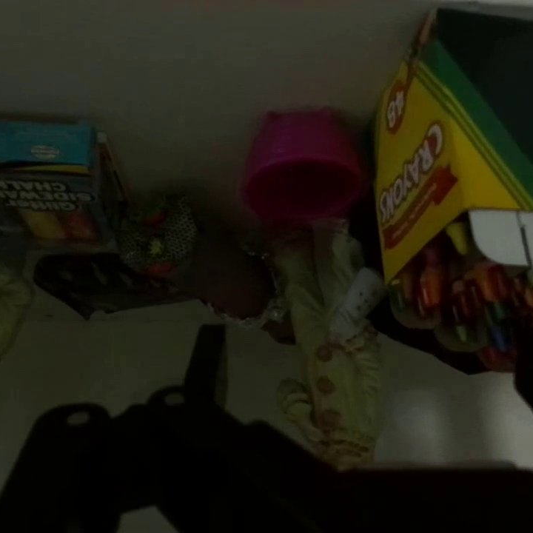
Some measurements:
How far is the yellow-green crayon box at 486,146 from the small pink cup at 302,183? I need it in cm. -> 11.2 centimetres
Let's figure out how wide the small pink cup at 302,183 is. I need it in cm. -> 5.0 centimetres
In terms of depth, which comes first from the camera: the yellow-green crayon box at 486,146 or the small pink cup at 302,183? -> the yellow-green crayon box
